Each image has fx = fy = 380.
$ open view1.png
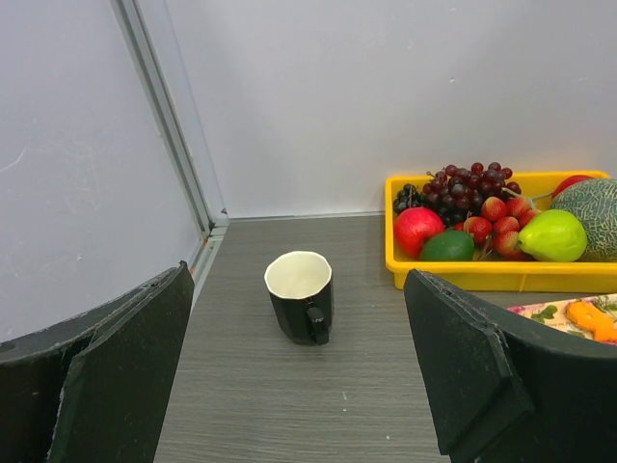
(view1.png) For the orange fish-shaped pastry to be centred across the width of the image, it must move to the left.
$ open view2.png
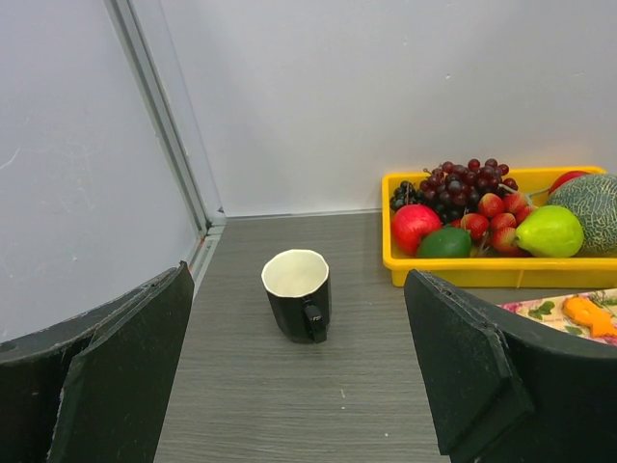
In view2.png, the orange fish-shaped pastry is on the right.
